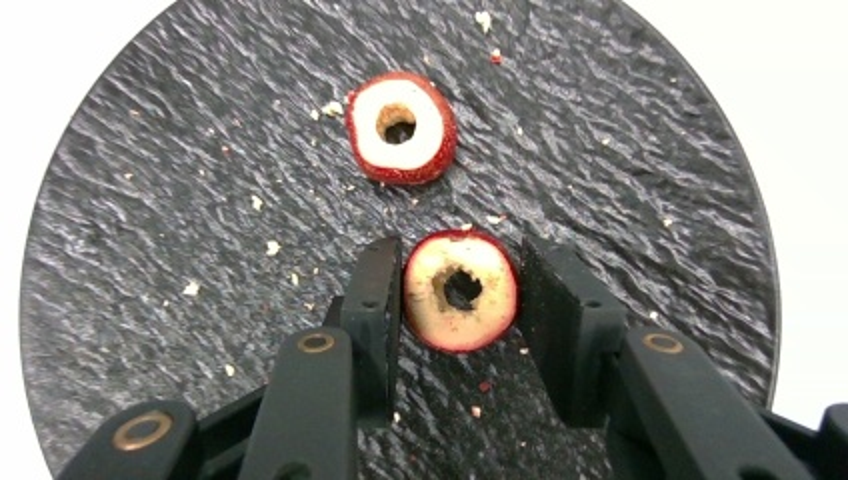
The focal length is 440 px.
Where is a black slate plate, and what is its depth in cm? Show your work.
Location: (603, 155)
Edges: (28, 244), (751, 175)
Span in the image = sqrt((751 - 28)^2 + (244 - 175)^2) = 726 px
Physical span: about 20.2 cm
Distance = focal length * physical span / span in the image = 440 * 20.2 / 726 = 12.2 cm
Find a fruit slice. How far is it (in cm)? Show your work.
Location: (399, 117)
Edges: (402, 73), (402, 183)
Span in the image = 183 - 73 = 110 px
Physical span: about 2.8 cm
Distance = focal length * physical span / span in the image = 440 * 2.8 / 110 = 11.2 cm
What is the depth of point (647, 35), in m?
0.113
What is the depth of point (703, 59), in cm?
13.2
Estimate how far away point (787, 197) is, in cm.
12.7
